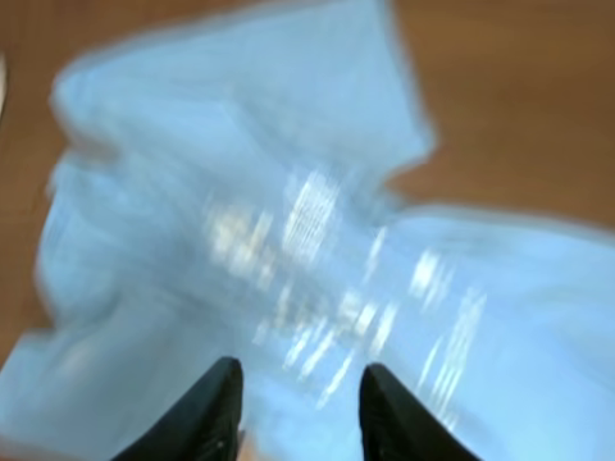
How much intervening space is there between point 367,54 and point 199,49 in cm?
17.7

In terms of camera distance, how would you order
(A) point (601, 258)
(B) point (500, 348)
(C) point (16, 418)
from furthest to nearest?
(A) point (601, 258), (B) point (500, 348), (C) point (16, 418)

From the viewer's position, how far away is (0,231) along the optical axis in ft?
1.21

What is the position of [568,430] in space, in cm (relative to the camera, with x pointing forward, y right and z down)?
(47.0, 29.6, 22.8)

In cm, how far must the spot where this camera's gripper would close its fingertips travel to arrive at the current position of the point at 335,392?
34.8

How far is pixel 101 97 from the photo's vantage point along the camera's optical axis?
38.7cm

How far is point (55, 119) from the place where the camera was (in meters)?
0.38

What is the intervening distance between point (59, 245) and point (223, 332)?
0.556ft

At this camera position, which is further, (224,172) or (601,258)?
(601,258)

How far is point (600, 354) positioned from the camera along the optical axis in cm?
48.5

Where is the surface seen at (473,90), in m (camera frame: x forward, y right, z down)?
(0.475, 0.189, -0.160)

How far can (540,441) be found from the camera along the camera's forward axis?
1.514 ft

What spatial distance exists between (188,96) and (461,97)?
0.30 m

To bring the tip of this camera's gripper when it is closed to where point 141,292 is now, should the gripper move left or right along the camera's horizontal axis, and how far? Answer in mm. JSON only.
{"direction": "left", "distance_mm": 153}

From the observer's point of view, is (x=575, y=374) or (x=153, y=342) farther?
(x=575, y=374)

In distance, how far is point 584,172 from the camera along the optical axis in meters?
0.50

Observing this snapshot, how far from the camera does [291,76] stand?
0.43 meters

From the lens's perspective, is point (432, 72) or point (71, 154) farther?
point (432, 72)

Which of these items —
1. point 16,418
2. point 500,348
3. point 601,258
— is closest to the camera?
point 16,418

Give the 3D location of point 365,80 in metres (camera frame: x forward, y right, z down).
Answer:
(0.448, 0.062, -0.162)

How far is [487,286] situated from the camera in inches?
18.15

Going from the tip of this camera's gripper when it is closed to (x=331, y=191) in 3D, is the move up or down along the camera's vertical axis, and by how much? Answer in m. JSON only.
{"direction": "up", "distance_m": 0.074}

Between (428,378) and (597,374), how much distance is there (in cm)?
21.5

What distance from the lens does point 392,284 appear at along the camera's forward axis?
43.9 centimetres

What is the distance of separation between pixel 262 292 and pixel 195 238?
0.272ft

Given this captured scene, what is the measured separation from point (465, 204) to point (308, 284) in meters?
0.20

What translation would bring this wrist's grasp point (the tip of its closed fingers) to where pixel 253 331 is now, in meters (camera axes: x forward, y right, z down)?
(0.310, -0.052, 0.064)
